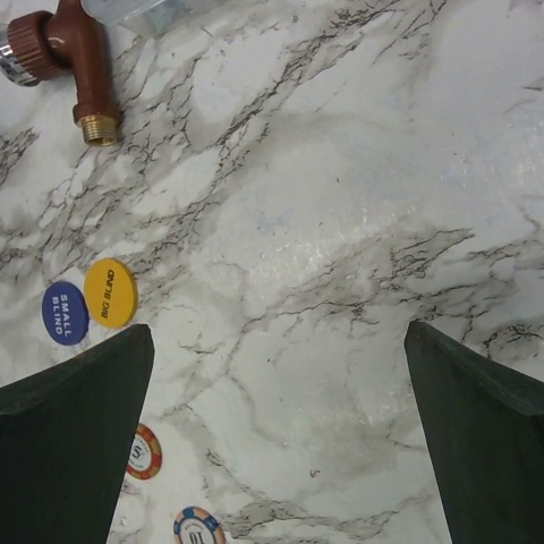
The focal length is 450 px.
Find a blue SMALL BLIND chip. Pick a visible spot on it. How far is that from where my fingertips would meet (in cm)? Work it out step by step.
Where the fingertips would meet: at (278, 333), depth ≈ 14.9 cm
Blue SMALL BLIND chip: at (65, 314), depth ≈ 32.5 cm
Ahead = object depth − fingertip depth = 32.5 − 14.9 = 17.6 cm
Right of the fingertips ≈ -16.4 cm
Down from the fingertips ≈ 1.0 cm
Total distance = √(ahead² + right² + down²) = √(17.6² + (-16.4)² + 1.0²) = 24.1 cm
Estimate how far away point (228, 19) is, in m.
0.246
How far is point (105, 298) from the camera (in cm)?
30.4
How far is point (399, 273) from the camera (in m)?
0.217
